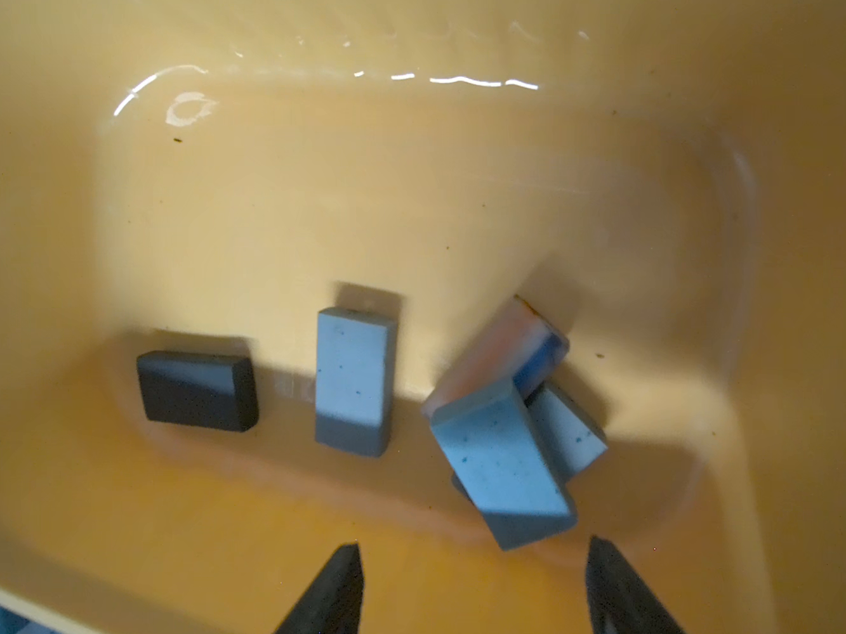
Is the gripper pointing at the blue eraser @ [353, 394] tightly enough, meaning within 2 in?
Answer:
yes
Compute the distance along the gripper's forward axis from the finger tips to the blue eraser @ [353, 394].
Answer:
about 2.0 in
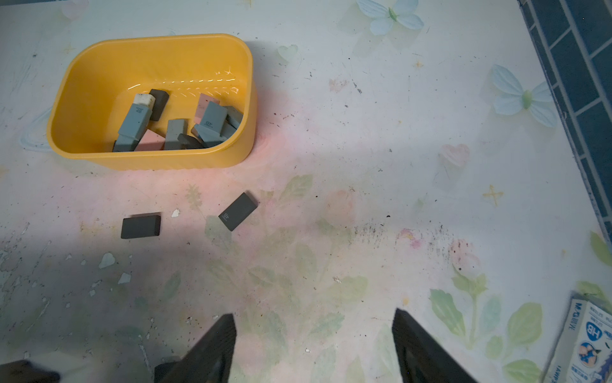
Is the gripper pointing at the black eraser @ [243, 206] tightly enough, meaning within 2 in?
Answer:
no
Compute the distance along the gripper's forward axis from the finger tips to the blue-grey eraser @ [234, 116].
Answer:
about 10.0 in
